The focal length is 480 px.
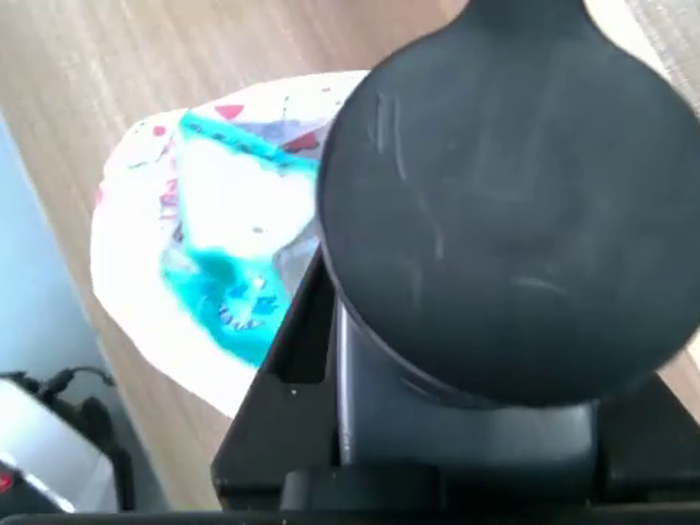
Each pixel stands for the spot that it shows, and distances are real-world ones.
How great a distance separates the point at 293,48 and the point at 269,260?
0.756 ft

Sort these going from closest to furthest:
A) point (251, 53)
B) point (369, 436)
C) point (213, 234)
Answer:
point (369, 436)
point (213, 234)
point (251, 53)

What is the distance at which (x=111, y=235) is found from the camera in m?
0.348

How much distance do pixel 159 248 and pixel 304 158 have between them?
5.43 inches

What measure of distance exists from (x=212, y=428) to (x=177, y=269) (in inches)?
5.30

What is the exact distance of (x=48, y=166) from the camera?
0.427 meters

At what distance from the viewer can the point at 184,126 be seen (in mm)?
387

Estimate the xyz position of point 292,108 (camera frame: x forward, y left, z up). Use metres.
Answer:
(0.399, 0.047, 0.127)

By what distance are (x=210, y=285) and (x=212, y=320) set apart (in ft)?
0.092

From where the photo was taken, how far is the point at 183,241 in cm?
38.7

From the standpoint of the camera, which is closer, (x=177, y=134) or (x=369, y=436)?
(x=369, y=436)

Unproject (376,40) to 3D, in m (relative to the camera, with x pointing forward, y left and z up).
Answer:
(0.475, -0.028, 0.222)

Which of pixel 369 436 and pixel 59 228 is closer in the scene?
pixel 369 436

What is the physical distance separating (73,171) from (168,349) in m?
0.198

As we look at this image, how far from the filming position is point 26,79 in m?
0.440

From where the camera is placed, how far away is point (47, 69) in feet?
1.454

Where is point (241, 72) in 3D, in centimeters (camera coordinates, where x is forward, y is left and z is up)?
(45.7, 10.1, 17.9)

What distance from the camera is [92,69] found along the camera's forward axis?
44.7 cm

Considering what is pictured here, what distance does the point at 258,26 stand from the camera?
468 mm

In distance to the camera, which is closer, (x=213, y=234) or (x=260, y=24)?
(x=213, y=234)

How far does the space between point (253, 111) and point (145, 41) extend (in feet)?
0.481

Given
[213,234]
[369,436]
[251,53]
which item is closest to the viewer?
[369,436]

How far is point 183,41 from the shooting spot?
0.459 m
